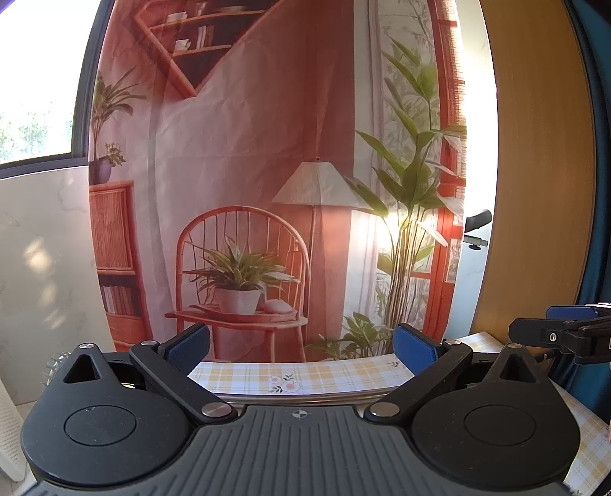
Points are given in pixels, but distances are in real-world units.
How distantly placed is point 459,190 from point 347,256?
0.419m

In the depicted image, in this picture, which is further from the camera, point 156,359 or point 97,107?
point 97,107

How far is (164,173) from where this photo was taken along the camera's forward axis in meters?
0.743

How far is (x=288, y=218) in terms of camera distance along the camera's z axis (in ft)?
2.612

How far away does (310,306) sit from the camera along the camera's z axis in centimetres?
88.0

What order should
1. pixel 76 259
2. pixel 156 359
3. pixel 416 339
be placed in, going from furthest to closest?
pixel 76 259
pixel 416 339
pixel 156 359

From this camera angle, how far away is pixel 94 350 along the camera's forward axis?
0.079m

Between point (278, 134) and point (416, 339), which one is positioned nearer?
point (416, 339)

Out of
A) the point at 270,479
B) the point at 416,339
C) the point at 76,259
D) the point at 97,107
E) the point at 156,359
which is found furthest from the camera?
the point at 76,259

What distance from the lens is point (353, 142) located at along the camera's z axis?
74.2 cm

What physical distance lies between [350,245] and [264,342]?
413mm

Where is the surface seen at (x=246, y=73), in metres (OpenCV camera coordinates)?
(-0.152, -0.518, 0.676)

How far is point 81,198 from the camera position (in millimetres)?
876

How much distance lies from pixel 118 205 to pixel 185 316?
42.1cm

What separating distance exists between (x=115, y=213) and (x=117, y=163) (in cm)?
15.9

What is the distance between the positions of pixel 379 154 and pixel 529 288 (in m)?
0.575

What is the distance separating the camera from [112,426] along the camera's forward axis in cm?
4.5

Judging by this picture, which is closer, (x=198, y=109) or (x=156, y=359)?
(x=156, y=359)

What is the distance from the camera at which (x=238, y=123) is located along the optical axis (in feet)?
2.356

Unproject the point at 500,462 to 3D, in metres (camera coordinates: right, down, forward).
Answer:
(0.040, 0.041, 0.035)

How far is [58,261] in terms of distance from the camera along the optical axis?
2.794 ft

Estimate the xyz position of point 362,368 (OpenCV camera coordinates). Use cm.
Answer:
(13.8, 24.7, 59.4)

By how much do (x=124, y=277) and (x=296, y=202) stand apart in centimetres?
61.3
